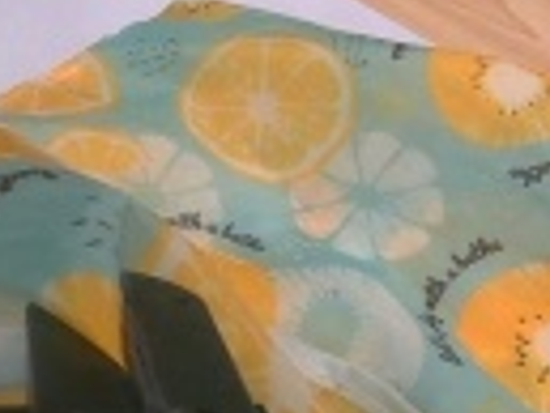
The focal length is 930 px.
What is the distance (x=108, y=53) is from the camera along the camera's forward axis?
30.6 centimetres

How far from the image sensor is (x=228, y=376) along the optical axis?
0.089 meters

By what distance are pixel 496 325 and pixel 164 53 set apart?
130mm

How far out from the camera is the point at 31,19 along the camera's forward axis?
1.117 ft

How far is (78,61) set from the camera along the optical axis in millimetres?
304

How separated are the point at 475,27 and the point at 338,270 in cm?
15.6

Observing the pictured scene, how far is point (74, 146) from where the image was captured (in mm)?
270

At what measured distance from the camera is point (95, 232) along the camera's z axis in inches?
4.79

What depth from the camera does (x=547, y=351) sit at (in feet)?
0.848

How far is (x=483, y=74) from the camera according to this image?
29.5 cm

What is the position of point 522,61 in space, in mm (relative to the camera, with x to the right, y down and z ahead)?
(84, -51, 374)

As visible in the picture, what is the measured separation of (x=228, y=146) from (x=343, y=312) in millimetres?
67

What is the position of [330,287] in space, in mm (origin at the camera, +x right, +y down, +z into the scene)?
(13, 22, 260)

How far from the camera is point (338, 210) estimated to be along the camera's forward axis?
28.4 centimetres

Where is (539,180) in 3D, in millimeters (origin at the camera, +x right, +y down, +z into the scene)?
(68, -6, 280)

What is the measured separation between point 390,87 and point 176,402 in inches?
8.76

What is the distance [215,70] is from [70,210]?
18.2cm
